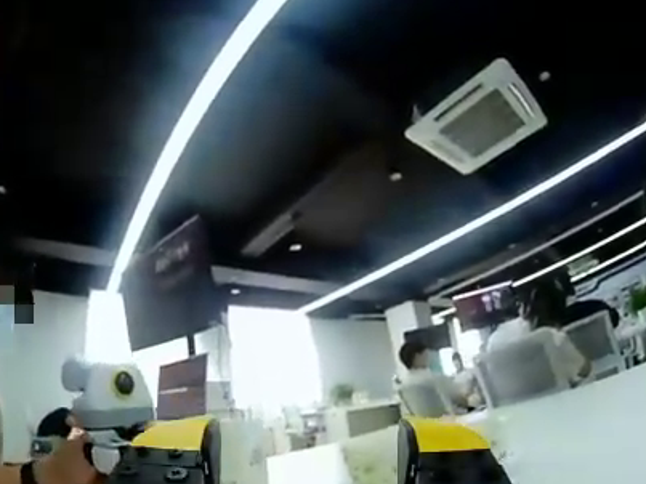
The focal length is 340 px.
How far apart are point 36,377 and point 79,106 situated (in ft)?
11.725

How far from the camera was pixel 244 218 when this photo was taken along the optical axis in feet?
12.082

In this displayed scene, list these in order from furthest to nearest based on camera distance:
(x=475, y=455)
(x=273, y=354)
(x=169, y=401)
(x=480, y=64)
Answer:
(x=273, y=354) > (x=480, y=64) > (x=169, y=401) > (x=475, y=455)

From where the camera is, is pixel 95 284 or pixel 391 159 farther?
pixel 95 284

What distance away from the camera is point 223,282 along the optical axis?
476.7 cm

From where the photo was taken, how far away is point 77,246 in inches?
125.67

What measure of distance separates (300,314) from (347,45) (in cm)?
507.9

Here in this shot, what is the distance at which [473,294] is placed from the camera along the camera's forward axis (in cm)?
294.9

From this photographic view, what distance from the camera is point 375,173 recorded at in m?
3.253

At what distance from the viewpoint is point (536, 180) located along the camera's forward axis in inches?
134.25

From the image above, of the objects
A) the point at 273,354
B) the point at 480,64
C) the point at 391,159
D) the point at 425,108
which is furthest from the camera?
the point at 273,354

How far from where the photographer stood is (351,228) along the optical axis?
13.624ft

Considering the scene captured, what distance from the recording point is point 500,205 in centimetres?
359.8

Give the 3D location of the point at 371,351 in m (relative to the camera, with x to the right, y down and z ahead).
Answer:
(1.017, 2.261, 6.758)

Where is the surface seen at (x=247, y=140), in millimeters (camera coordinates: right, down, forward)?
(-610, -847, 2676)

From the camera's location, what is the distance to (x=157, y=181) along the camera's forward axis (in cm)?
236.9

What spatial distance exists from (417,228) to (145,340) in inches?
147.94

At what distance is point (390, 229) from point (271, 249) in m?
1.559

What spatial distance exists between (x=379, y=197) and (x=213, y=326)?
2.947m

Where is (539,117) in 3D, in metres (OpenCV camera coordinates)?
(1.726, -1.014, 2.182)

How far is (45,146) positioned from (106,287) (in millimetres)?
2859

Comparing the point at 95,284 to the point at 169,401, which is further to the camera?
the point at 95,284
